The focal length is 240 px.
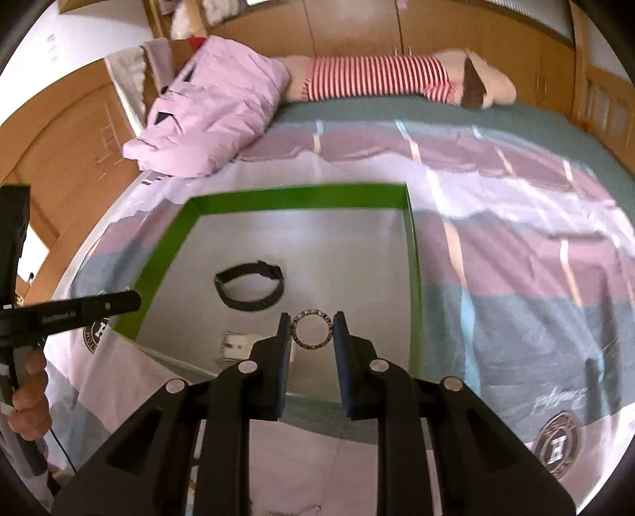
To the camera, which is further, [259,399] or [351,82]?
[351,82]

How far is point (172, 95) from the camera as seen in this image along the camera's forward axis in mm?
478

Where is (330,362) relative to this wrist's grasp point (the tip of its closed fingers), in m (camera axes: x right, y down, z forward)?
(0.013, 0.055, 0.071)

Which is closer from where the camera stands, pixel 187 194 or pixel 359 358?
pixel 359 358

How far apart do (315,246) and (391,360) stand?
0.157 m

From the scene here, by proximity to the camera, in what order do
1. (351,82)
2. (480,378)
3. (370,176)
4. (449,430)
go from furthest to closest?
(351,82), (370,176), (480,378), (449,430)

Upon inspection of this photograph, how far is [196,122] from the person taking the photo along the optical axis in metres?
0.488

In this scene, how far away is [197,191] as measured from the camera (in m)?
0.453

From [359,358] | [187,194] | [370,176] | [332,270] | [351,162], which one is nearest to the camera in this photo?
[359,358]

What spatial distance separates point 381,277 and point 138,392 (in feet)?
1.030

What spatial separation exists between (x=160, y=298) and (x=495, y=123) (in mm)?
870

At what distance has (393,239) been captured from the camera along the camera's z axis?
10.78 inches

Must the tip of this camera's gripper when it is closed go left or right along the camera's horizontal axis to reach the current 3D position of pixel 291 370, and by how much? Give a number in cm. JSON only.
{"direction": "left", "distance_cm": 2.0}

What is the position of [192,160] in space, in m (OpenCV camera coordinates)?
(-0.261, -0.211, 0.450)

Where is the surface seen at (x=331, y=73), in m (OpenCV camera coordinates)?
(0.063, -0.647, 0.677)

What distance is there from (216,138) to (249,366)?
1.774ft

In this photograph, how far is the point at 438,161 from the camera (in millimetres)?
368

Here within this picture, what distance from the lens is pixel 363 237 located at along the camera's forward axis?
0.931 feet

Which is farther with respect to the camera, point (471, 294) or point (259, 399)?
point (471, 294)

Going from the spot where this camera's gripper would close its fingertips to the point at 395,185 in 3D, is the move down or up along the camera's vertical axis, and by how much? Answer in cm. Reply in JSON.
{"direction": "up", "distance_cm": 11.0}

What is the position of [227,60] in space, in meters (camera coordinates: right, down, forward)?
(-0.255, -0.585, 0.515)

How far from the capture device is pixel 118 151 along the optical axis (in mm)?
489

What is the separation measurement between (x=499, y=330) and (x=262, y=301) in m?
0.240

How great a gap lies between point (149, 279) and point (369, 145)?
17.02 inches

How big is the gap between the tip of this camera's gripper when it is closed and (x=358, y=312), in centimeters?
10.7

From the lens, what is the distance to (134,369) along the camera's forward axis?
220 mm

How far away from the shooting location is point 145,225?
38.5 centimetres
